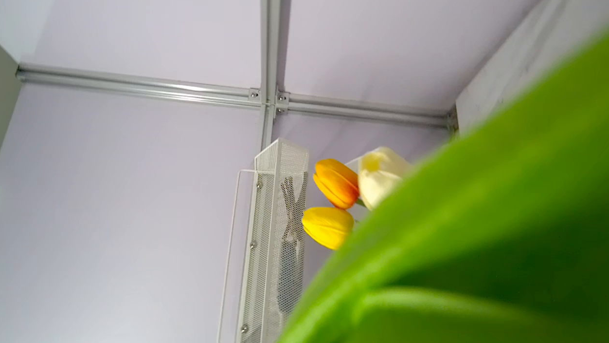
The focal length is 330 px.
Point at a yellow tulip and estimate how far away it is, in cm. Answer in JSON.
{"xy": [330, 223], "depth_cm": 27.2}
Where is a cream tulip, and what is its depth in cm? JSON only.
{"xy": [385, 166], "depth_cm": 18.7}
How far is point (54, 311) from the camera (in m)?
0.59
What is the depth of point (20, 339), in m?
0.58
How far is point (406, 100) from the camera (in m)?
0.71
